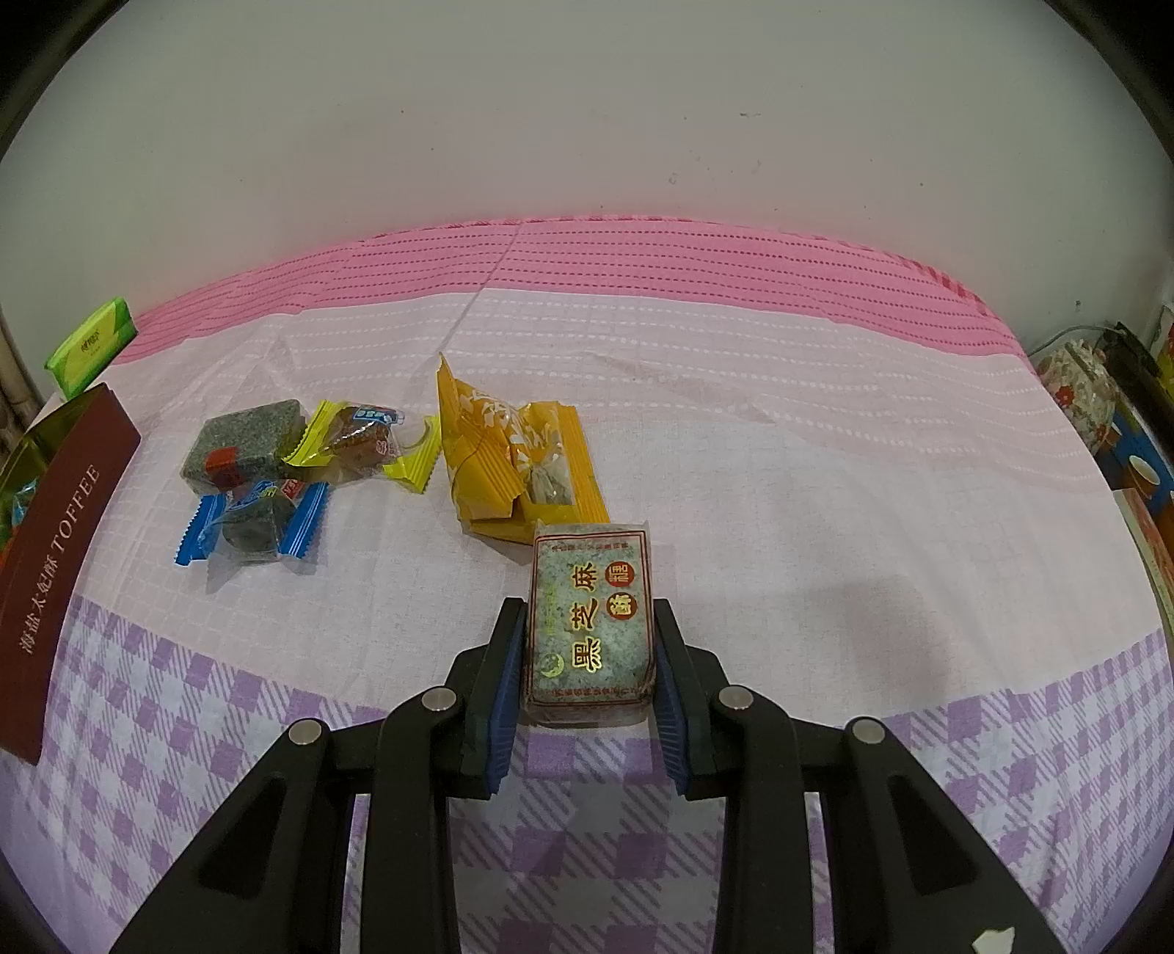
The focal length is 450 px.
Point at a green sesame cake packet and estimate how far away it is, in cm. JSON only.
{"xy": [588, 637], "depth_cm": 10.1}
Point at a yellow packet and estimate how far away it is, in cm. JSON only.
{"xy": [368, 439], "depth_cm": 15.5}
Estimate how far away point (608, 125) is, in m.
0.28
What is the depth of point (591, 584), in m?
0.11
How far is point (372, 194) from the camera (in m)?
0.32
